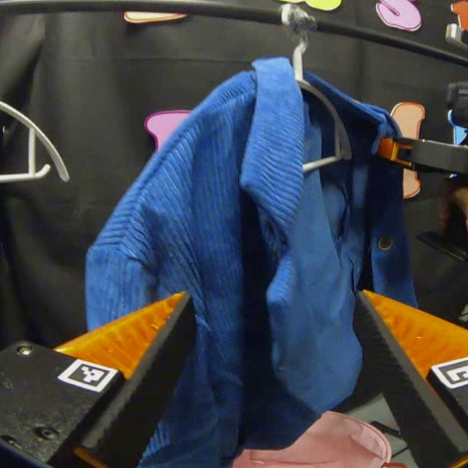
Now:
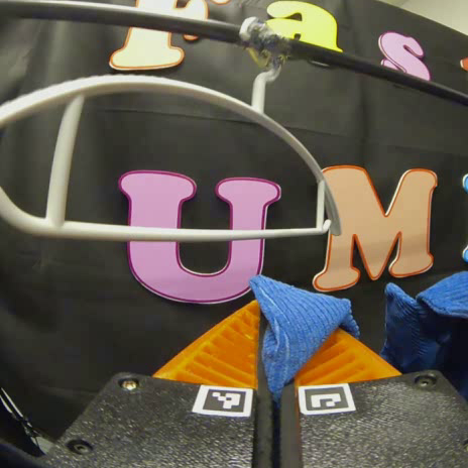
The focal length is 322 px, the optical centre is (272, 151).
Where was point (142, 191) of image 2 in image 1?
[166, 130]
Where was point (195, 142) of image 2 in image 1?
[209, 84]
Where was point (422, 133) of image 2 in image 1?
[411, 70]
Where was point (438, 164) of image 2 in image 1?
[425, 99]
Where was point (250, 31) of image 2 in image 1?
[290, 18]
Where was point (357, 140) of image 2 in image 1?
[354, 76]
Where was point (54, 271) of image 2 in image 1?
[93, 213]
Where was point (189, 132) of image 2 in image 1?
[205, 76]
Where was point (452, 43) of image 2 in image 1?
out of view
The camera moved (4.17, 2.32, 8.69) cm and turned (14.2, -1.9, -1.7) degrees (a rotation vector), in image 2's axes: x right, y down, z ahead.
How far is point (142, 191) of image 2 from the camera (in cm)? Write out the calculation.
In image 1: (166, 130)
Lens distortion: too large to triangulate
Depth ≈ 54.7 cm
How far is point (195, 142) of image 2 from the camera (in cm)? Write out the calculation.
In image 1: (209, 84)
Lens distortion: too large to triangulate
Depth ≈ 60.1 cm
